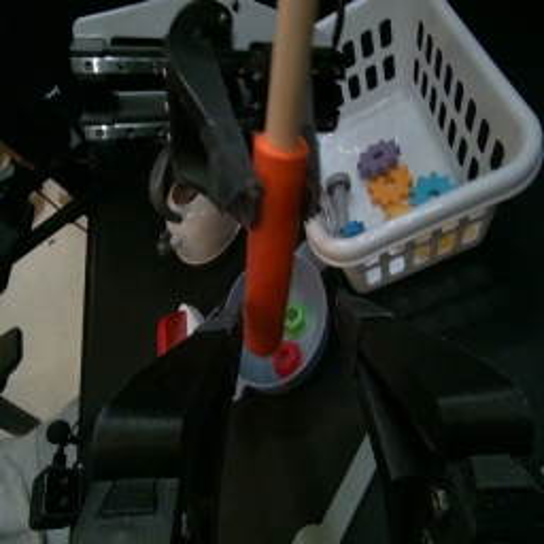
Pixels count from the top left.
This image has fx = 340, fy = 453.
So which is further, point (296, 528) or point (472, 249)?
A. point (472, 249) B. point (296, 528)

A

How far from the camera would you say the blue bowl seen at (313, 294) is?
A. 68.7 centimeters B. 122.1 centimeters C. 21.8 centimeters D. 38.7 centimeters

D

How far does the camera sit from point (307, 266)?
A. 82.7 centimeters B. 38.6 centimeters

B

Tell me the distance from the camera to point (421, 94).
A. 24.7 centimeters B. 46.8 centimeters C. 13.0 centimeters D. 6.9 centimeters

B

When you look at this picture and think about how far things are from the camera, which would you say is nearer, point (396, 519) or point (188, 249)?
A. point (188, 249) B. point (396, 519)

B

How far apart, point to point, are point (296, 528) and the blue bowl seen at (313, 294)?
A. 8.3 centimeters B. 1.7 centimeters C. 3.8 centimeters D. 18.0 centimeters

D

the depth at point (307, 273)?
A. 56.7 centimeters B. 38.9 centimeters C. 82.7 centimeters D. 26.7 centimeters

B

